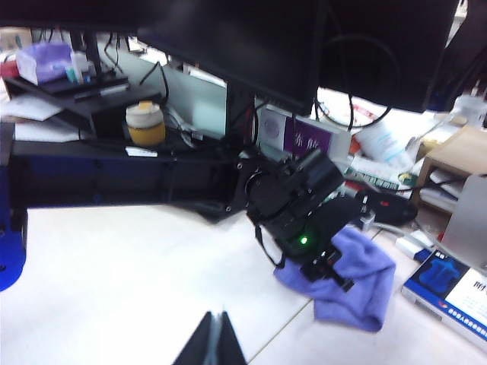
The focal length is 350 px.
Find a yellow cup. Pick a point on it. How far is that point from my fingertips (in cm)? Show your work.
Where the fingertips would meet: pixel (215, 316), depth: about 9.6 cm
Yellow cup: pixel (144, 117), depth: about 79.0 cm
Ahead = object depth - fingertip depth = 79.0 - 9.6 = 69.4 cm
Right of the fingertips: about -22.5 cm
Down from the fingertips: about -18.3 cm
Total distance = sqrt(ahead^2 + right^2 + down^2) = sqrt(69.4^2 + (-22.5)^2 + (-18.3)^2) = 75.2 cm
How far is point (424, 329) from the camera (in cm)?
48.1
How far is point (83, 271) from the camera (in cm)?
56.0
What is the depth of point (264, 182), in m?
0.365
